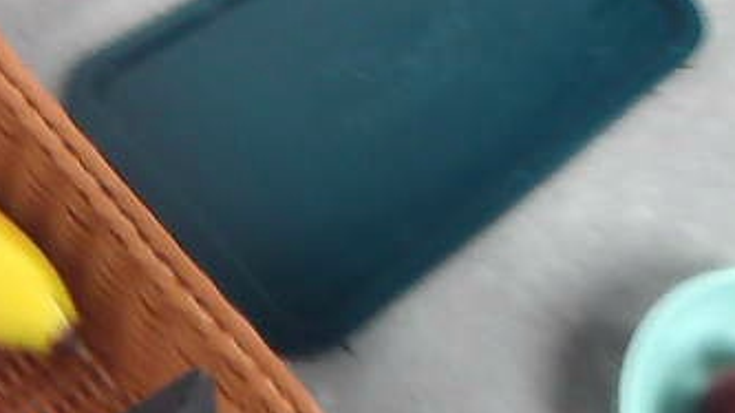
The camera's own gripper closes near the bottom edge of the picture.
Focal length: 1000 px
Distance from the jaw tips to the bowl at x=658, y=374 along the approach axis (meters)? 0.242 meters
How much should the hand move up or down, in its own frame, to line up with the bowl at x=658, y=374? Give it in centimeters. down: 15.4 centimeters
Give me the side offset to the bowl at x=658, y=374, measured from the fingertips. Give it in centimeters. right: 6.4 centimeters
